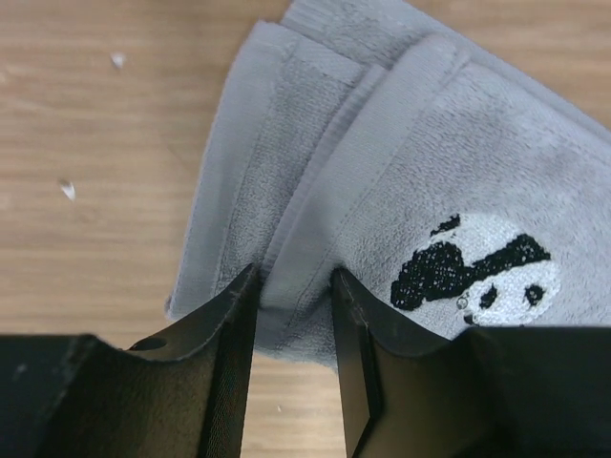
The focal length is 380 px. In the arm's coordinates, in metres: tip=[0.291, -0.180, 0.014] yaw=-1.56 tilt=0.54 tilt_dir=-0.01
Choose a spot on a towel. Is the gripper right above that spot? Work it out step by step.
Towel: pixel (287, 86)
Going straight down, the gripper lands at: (298, 276)
Error right in the picture: about -0.003 m
Error up in the picture: about 0.071 m
Picture right, in the arm's axes = (cos(yaw), sin(yaw)) = (cos(-1.56), sin(-1.56)) = (0.011, -1.000)
Picture up, in the arm's axes = (-sin(yaw), cos(yaw)) = (1.000, 0.011)
Move = error right * picture right + error up * picture up = -0.003 * (0.011, -1.000) + 0.071 * (1.000, 0.011) = (0.071, 0.004) m
Target = tip + move = (0.291, -0.180) + (0.071, 0.004) = (0.362, -0.176) m
Length of the move = sqrt(0.071^2 + 0.004^2) = 0.071 m
Lined up (within 0.02 m)? 0.071 >= 0.02, so no
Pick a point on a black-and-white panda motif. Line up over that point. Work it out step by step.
Black-and-white panda motif: pixel (478, 261)
Going straight down, the gripper lands at: (298, 276)
Error right in the picture: about 0.070 m
Error up in the picture: about 0.008 m
Picture right, in the arm's axes = (cos(yaw), sin(yaw)) = (cos(-1.56), sin(-1.56)) = (0.011, -1.000)
Picture up, in the arm's axes = (-sin(yaw), cos(yaw)) = (1.000, 0.011)
Move = error right * picture right + error up * picture up = 0.070 * (0.011, -1.000) + 0.008 * (1.000, 0.011) = (0.009, -0.070) m
Target = tip + move = (0.291, -0.180) + (0.009, -0.070) = (0.300, -0.250) m
Length of the move = sqrt(0.009^2 + (-0.070)^2) = 0.071 m
Lined up before the move (within 0.02 m)? 0.071 >= 0.02, so no
